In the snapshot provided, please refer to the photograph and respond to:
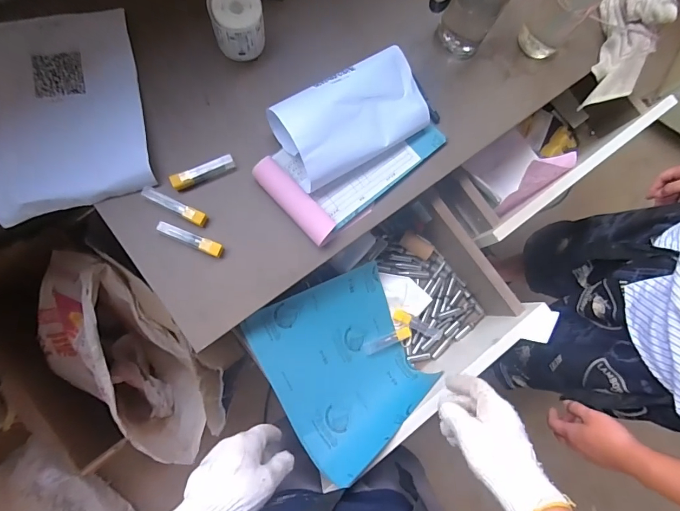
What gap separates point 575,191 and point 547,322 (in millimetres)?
912

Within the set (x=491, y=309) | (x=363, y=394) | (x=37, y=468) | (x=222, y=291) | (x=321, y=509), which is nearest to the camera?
(x=321, y=509)

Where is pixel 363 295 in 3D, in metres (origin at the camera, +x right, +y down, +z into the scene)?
(0.038, 0.066, 0.644)

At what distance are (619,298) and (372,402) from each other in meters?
0.42

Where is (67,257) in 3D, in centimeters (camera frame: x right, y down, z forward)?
(-65.0, 0.4, 93.0)

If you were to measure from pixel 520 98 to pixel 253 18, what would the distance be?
39.9cm

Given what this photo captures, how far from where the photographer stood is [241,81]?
0.57 m

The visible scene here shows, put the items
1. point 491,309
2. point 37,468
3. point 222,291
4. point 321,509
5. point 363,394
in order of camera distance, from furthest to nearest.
point 37,468, point 491,309, point 363,394, point 222,291, point 321,509

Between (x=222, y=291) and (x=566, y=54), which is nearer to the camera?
(x=222, y=291)

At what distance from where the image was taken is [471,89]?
58.7 centimetres

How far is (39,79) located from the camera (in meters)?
0.54

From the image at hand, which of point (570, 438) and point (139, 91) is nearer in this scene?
point (139, 91)

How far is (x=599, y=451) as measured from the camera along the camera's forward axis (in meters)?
0.57

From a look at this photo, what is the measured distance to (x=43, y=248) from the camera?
98.8cm

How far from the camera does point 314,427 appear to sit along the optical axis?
1.794 feet

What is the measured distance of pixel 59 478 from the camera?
42.84 inches

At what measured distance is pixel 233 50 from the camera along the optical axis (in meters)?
0.55

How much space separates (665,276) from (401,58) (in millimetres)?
482

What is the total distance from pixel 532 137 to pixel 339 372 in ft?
1.79

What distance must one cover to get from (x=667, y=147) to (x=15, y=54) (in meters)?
1.72

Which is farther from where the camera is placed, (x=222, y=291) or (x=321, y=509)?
(x=222, y=291)

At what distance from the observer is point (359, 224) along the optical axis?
55.9 centimetres

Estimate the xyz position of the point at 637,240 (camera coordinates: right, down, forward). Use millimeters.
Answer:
(484, -24, 640)
